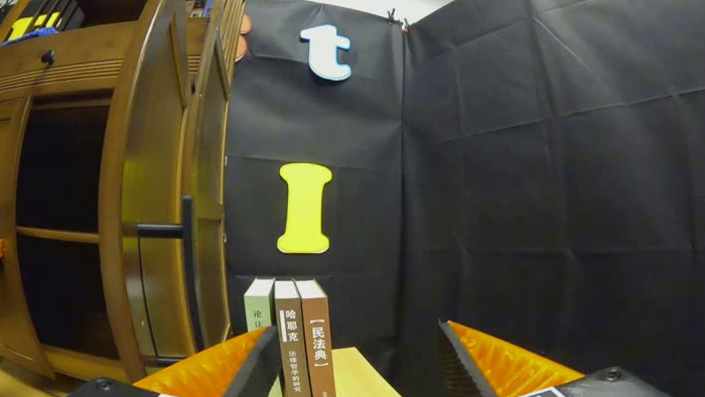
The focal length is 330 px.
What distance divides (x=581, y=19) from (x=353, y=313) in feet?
4.130

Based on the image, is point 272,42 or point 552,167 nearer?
point 552,167

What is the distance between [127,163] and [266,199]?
35.54 inches

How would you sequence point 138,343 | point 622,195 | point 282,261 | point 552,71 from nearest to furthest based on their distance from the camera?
point 138,343
point 622,195
point 552,71
point 282,261

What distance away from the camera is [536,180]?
28.05 inches

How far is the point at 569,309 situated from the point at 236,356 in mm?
761

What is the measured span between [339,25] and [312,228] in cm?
93.9

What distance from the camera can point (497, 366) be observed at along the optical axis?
9.5cm

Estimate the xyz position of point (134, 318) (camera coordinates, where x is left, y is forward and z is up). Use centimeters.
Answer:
(10.3, 11.8, -6.7)

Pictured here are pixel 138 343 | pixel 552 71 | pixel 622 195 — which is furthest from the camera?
pixel 552 71

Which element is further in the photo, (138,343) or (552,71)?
(552,71)

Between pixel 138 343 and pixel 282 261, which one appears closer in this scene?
pixel 138 343

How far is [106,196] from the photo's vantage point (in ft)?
0.376

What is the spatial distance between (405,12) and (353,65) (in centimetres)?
53.7

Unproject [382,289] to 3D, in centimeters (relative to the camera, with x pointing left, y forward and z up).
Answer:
(-10.6, 111.2, -37.1)

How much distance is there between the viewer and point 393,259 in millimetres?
1128

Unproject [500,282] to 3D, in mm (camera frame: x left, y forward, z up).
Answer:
(-394, 778, -260)

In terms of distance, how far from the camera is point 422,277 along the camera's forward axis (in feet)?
3.400

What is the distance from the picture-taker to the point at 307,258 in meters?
1.046

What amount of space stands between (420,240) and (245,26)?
43.58 inches

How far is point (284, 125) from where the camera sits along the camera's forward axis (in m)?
1.045

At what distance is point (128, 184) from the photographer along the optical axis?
0.130 m

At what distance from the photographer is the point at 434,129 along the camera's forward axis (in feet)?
3.423
